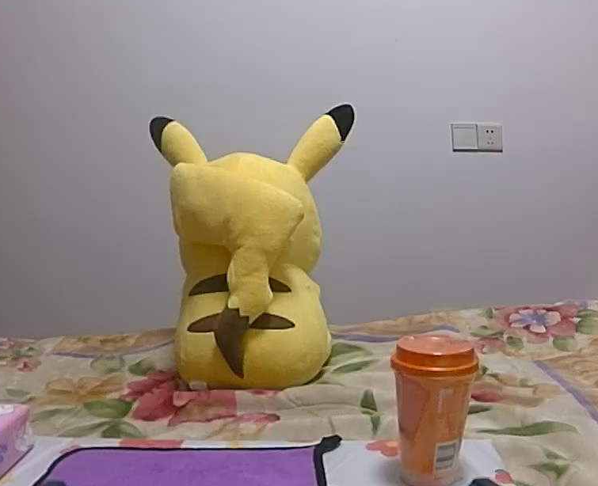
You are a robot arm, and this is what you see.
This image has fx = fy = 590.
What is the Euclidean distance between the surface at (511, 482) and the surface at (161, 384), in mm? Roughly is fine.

565

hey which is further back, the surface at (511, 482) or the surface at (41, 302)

surface at (41, 302)

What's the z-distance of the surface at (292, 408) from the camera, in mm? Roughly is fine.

727

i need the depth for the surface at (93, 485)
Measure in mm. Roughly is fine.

499

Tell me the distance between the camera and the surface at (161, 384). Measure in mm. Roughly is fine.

873

